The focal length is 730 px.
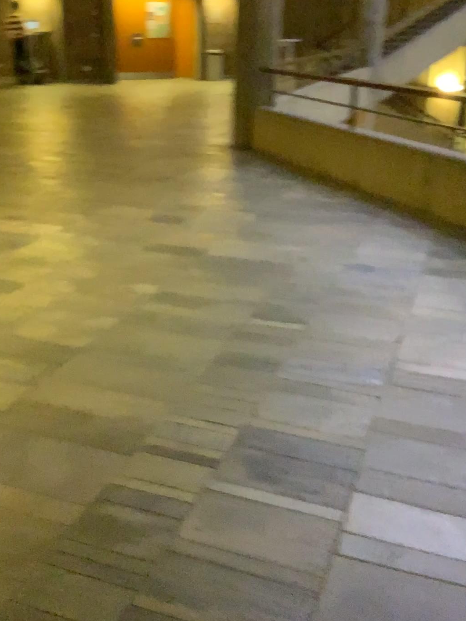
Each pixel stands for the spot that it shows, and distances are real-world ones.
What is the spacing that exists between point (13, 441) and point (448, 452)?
153cm

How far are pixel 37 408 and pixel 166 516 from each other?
0.82 metres

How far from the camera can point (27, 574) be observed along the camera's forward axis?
1971mm

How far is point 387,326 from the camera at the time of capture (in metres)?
3.64

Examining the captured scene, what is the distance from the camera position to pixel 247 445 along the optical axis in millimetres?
2619

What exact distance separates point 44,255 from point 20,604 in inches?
113

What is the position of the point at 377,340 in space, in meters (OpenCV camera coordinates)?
(0.68, 0.14, 3.48)

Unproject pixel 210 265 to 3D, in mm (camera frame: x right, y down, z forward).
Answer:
(-134, -272, 4372)

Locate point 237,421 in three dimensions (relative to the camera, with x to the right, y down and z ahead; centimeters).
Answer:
(2, 42, 276)

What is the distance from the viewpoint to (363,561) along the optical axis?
2.09 m

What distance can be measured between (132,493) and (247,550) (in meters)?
0.44

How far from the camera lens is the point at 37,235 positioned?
188 inches

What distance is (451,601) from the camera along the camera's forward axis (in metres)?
1.95

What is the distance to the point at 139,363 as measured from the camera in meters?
3.16

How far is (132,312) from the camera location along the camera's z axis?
3.68m

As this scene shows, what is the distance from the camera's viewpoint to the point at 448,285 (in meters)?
4.21
